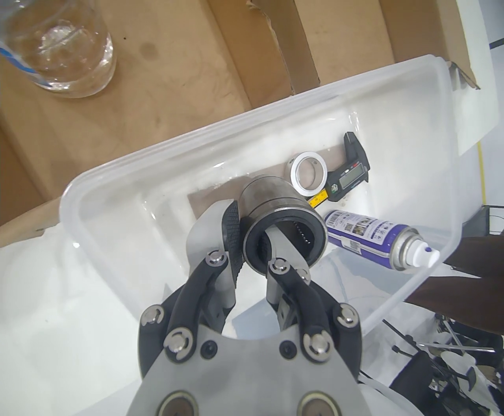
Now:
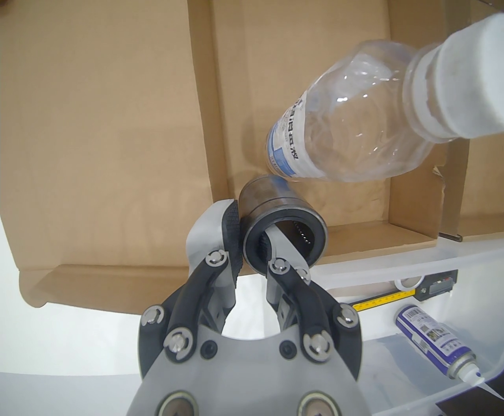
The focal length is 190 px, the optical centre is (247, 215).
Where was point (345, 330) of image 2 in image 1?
on the gripper
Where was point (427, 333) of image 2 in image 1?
[353, 230]
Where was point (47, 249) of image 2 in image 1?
out of view
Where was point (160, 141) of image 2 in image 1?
out of view
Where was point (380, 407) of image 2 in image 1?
hidden
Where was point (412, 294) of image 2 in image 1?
[325, 198]
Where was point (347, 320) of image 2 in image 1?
on the gripper
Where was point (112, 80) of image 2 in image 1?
out of view
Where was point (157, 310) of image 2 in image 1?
on the gripper
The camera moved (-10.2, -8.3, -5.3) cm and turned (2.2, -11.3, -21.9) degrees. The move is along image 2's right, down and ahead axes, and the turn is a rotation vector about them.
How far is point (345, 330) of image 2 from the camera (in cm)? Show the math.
In image 1: it moves with the camera, so can't triangulate
Estimated depth: about 6.8 cm
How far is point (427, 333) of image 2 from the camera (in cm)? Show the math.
In image 1: (353, 230)
Lens distortion: too large to triangulate
Estimated depth: about 22.3 cm
